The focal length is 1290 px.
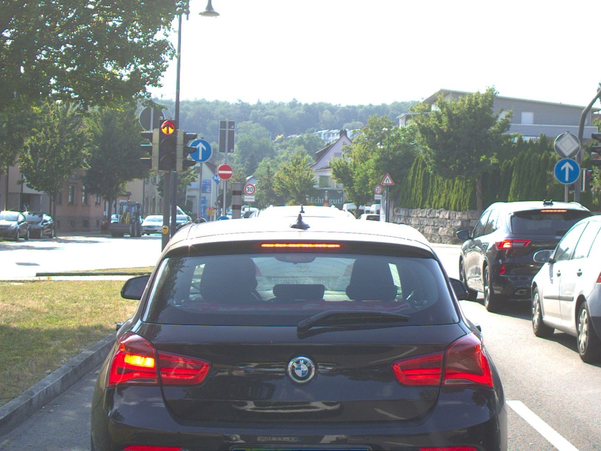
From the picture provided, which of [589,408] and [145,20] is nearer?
[589,408]

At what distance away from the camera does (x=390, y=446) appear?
15.6 ft

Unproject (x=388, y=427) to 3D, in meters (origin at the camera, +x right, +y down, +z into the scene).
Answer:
(0.34, 0.77, 4.91)

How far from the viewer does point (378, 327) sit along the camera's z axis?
5.00 metres

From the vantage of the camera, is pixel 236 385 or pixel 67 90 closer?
pixel 236 385

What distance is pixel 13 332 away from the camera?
559 inches

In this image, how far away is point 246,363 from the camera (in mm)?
4897

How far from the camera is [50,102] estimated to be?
16108mm

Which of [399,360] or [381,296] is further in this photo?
[381,296]

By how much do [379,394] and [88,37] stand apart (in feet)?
43.3

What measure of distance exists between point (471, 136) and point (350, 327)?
56.8 metres

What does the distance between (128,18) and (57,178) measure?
200ft

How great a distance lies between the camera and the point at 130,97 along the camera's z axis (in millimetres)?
17619

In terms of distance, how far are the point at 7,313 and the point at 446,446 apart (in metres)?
12.6

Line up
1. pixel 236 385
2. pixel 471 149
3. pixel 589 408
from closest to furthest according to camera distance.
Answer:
pixel 236 385 < pixel 589 408 < pixel 471 149

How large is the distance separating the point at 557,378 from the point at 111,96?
309 inches

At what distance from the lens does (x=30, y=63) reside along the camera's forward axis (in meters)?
15.6

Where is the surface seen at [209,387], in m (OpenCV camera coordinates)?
(-0.35, 0.61, 4.92)

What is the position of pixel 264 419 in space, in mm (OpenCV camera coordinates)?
(-136, 726, 4859)

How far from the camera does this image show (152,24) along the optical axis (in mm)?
17843

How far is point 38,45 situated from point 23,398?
7095mm

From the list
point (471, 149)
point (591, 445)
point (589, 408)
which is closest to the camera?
point (591, 445)

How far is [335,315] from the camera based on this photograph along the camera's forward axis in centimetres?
536
